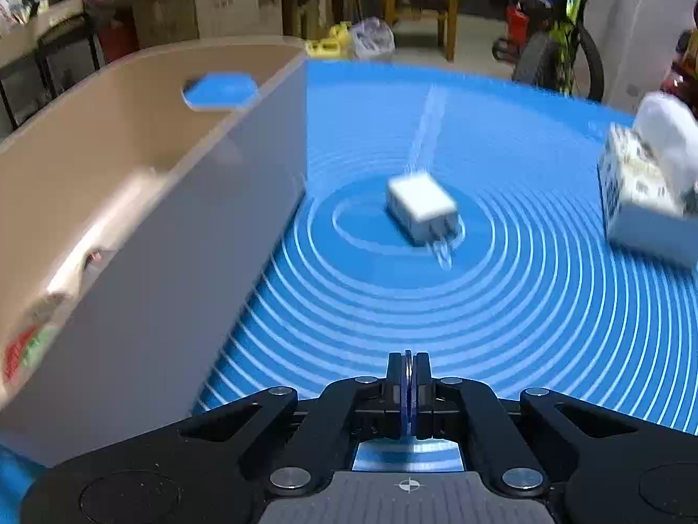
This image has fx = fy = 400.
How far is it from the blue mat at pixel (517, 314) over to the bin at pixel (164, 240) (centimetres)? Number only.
20.2
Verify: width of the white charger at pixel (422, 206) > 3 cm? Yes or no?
yes
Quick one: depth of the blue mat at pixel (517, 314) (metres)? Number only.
0.243
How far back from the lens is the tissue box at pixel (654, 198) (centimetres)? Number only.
25.7
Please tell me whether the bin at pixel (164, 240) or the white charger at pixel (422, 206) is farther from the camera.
white charger
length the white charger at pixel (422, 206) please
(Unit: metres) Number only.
0.060
